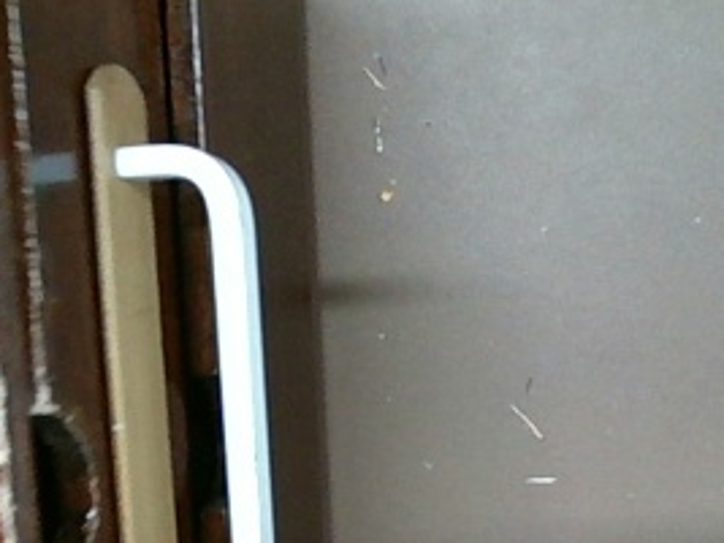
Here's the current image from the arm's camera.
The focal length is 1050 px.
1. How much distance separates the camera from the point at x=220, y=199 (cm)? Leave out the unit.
25.5
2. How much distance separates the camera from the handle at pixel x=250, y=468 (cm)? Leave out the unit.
25.3
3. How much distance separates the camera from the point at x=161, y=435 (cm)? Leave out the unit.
26.6
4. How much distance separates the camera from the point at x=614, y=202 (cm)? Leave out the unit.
38.7
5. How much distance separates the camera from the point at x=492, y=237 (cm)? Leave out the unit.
39.7
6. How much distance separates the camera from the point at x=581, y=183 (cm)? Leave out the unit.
38.9
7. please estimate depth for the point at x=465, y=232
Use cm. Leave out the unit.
39.9
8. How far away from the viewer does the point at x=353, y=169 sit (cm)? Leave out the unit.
40.9
